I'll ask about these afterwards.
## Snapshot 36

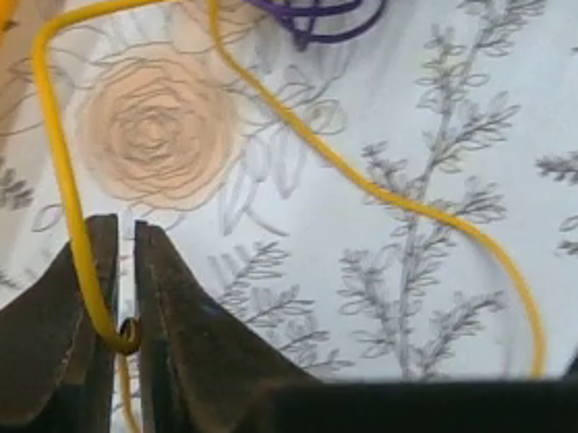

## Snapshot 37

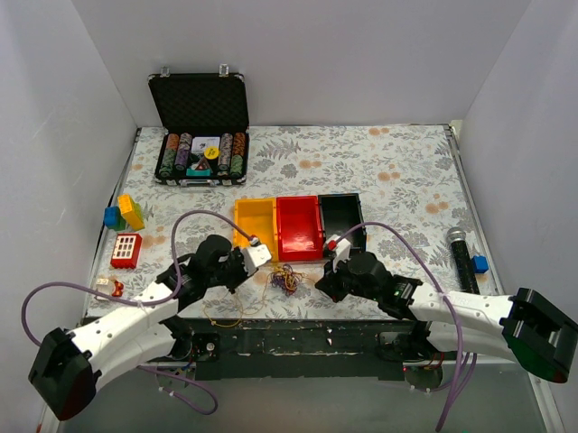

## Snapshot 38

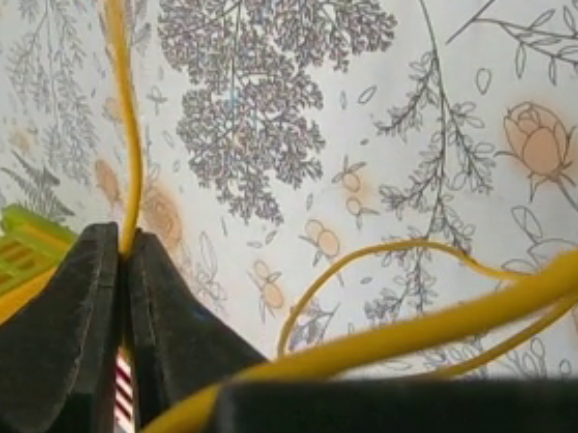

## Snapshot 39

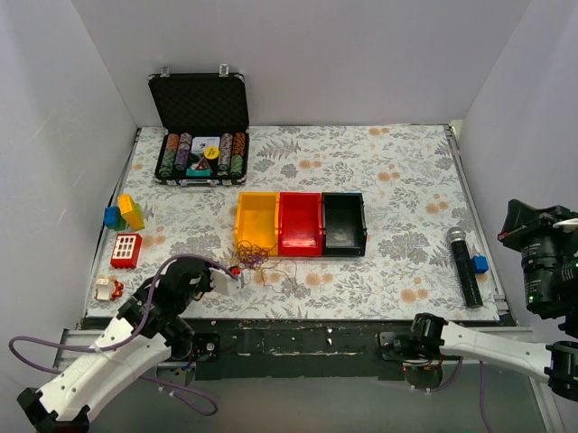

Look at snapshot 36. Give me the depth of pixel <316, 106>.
201 mm
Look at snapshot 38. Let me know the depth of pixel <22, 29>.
377 mm
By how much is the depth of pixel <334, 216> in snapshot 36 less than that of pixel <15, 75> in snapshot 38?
196 mm
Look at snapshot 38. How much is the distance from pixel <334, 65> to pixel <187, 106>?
80 mm
